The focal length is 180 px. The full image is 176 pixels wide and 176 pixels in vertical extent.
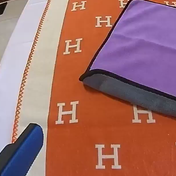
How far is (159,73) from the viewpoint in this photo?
35.7 centimetres

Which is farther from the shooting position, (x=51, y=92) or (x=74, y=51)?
(x=74, y=51)

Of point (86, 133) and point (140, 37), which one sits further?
point (140, 37)

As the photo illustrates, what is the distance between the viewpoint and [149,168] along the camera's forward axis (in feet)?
0.91

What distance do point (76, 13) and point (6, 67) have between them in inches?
10.20

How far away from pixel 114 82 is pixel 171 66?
14.0 centimetres

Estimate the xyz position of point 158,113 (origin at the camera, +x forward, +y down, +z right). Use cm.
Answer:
(32.3, 5.1, 13.5)

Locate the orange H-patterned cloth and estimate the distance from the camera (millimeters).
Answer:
[104,156], 303 millimeters

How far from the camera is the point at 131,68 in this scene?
375mm

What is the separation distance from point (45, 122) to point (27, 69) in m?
0.15

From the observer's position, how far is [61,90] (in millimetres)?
382

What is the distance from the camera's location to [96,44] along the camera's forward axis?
1.403 feet

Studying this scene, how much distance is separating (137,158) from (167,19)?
0.37 metres

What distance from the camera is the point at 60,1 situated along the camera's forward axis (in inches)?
21.50

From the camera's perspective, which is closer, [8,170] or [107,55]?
[8,170]

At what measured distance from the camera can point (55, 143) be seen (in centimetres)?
32.7

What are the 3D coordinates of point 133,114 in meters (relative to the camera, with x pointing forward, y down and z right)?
(0.331, 0.053, 0.086)

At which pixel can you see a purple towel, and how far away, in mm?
[159,50], 385 mm

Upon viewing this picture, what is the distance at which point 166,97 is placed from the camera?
0.31 metres
